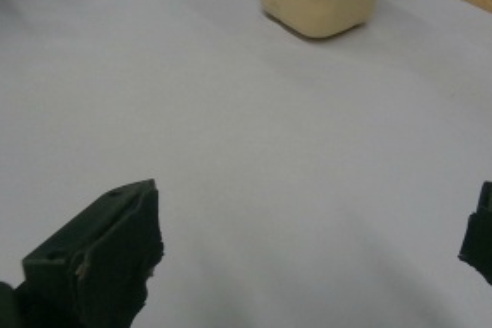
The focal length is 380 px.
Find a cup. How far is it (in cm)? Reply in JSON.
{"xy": [322, 2], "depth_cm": 28.4}
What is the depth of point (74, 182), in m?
0.201
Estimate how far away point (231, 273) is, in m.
0.175
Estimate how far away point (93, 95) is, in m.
0.248
